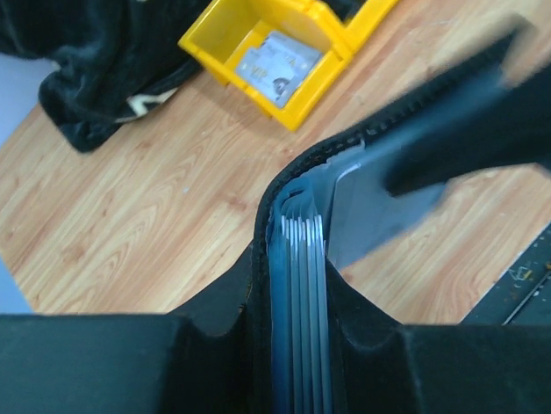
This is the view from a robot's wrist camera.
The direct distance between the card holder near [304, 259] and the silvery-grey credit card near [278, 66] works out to 45.9 cm.
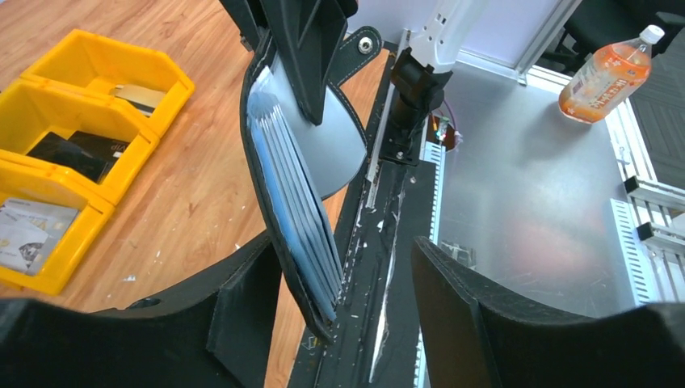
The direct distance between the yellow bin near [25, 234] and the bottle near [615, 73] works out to 98.0 cm.
